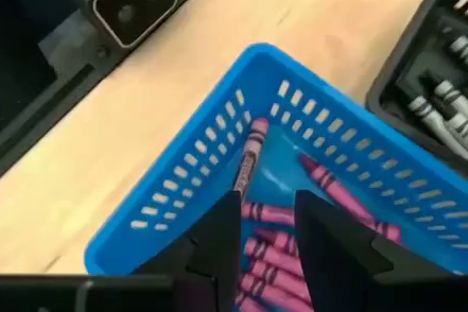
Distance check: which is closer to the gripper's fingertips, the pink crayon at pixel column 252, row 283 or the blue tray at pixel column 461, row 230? The pink crayon
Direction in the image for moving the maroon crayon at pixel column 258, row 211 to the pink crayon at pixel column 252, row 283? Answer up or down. Down
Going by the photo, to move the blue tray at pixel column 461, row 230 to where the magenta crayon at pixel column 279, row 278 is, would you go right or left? Left
